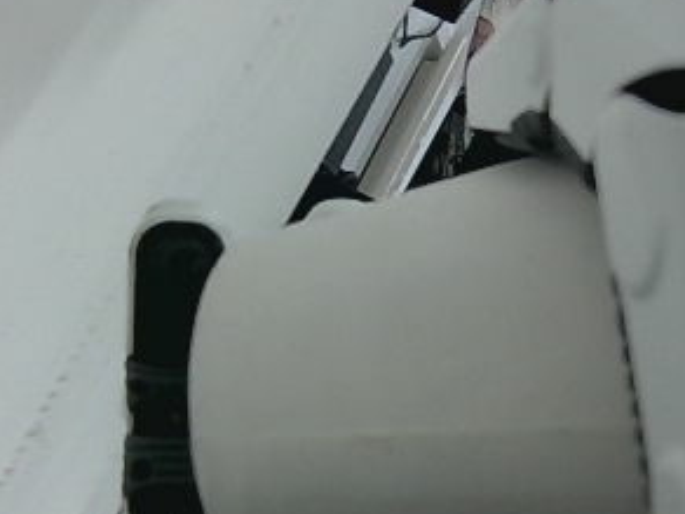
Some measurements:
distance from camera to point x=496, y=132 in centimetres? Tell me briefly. That's 13.5 centimetres.
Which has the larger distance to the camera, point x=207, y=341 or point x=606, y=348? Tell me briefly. Point x=207, y=341 is further.
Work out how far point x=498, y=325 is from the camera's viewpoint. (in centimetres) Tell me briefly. Roughly 12.0 centimetres.
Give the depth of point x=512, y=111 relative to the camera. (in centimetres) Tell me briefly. The depth is 13.0 centimetres.
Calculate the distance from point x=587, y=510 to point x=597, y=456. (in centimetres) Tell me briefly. I'd say 0.6 centimetres.
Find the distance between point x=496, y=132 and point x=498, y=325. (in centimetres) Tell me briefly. ~2.8 centimetres
